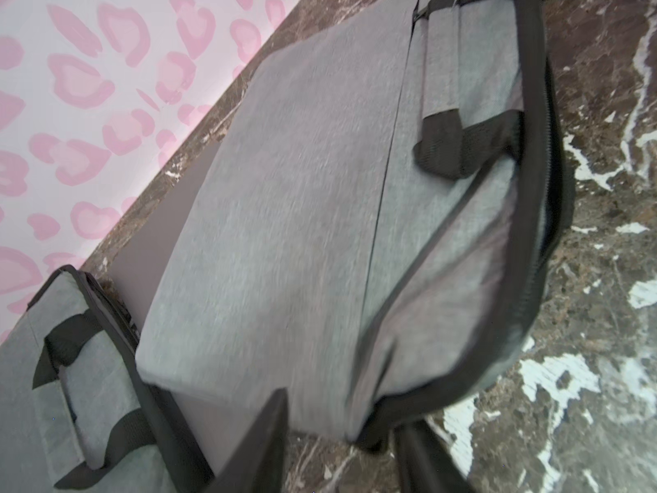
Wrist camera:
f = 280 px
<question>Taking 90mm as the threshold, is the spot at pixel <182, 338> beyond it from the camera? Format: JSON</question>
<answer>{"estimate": true}</answer>
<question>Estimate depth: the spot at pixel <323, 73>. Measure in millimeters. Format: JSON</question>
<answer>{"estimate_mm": 235}</answer>
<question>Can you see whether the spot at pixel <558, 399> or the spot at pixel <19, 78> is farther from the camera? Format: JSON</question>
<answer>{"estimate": "spot at pixel <19, 78>"}</answer>
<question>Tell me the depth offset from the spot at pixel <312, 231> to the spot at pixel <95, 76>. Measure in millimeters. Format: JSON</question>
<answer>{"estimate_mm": 222}</answer>
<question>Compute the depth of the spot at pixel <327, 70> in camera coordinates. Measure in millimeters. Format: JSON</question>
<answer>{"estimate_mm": 234}</answer>
